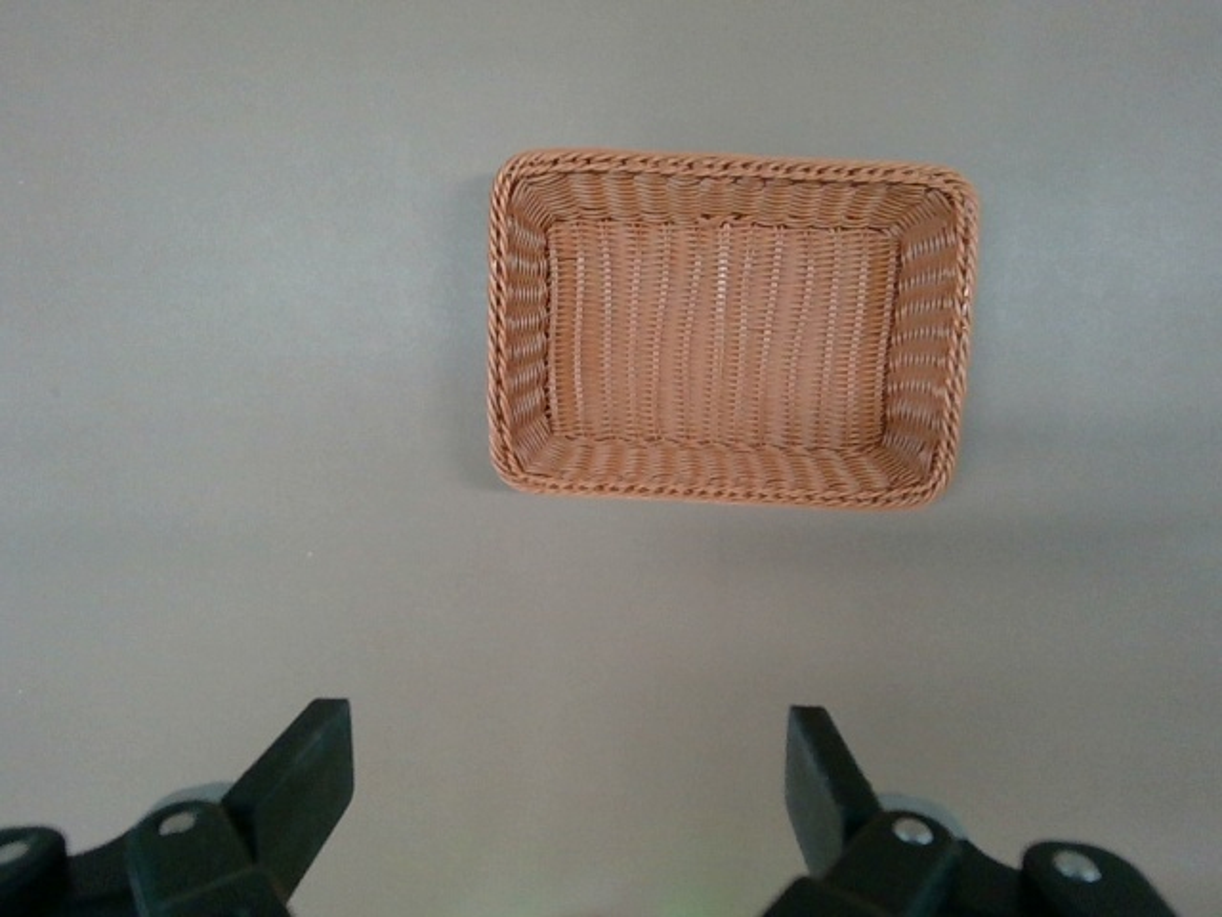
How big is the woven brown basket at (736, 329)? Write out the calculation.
Physical span ≈ 34.0 cm
Edges: (492, 318), (967, 340)
Span in the image = √((967 - 492)² + (340 - 318)²) = 476 px
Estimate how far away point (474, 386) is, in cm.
60.3
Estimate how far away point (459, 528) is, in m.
0.623
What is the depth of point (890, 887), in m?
0.094
